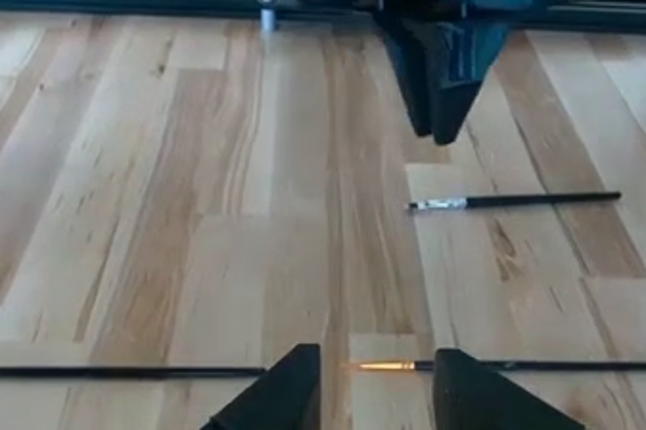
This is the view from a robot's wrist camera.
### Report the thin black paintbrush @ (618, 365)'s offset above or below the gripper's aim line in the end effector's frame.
Down: 9.4cm.

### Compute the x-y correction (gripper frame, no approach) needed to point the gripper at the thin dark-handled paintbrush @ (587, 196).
Right: 15.9cm, down: 3.3cm.

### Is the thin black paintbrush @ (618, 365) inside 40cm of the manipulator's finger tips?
Yep.

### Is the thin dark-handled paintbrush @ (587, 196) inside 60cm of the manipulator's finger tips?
Yep.

